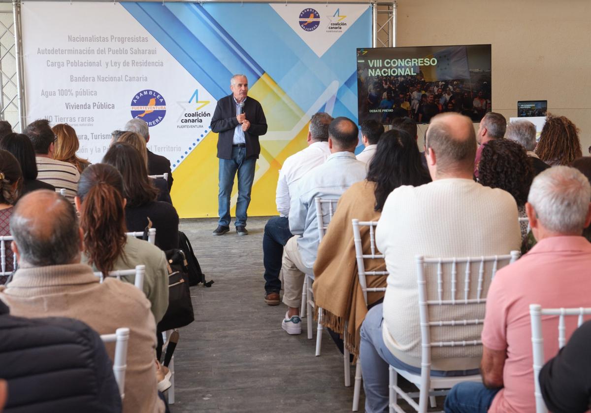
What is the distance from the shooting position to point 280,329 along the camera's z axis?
4.00 m

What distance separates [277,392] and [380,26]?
5.76m

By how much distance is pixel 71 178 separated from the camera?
4039 millimetres

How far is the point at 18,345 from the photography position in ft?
3.58

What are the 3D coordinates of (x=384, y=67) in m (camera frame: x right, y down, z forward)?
(0.98, -1.53, 7.12)

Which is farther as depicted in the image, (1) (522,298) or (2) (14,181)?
(2) (14,181)

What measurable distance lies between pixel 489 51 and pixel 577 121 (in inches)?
81.4

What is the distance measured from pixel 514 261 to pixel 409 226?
37 cm

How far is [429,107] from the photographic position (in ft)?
23.6

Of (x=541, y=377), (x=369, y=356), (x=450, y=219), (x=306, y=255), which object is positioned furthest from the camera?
(x=306, y=255)

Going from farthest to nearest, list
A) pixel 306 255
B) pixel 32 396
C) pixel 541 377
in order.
1. pixel 306 255
2. pixel 541 377
3. pixel 32 396

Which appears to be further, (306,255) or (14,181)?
(306,255)

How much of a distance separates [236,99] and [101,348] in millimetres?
5923

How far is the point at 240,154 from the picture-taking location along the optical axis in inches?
281

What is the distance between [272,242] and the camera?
177 inches

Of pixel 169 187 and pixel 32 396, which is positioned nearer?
pixel 32 396

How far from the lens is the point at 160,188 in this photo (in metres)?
4.19

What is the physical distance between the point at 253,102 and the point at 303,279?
3.45 metres

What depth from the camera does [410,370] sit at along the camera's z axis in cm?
224

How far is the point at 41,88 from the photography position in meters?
7.27

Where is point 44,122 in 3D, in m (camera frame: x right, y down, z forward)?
(-1.61, -0.53, 4.15)

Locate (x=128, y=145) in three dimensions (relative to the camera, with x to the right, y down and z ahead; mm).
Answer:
(-797, -293, 3100)

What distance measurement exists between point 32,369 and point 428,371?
4.48 feet
